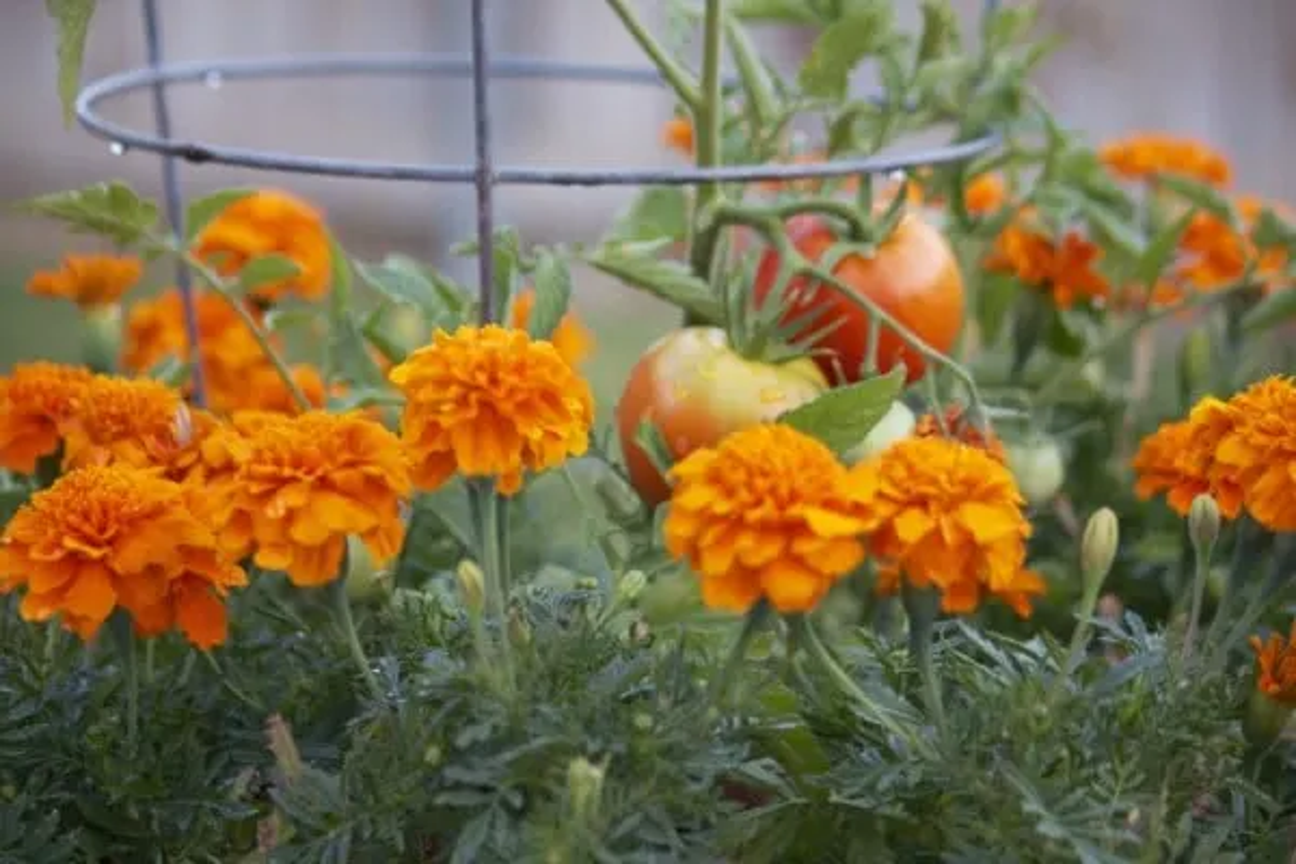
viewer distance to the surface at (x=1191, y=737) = 761 mm
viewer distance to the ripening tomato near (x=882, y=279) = 988 mm
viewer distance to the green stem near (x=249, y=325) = 980 mm
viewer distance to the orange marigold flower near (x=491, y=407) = 755 mm
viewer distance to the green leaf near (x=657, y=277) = 936 mm
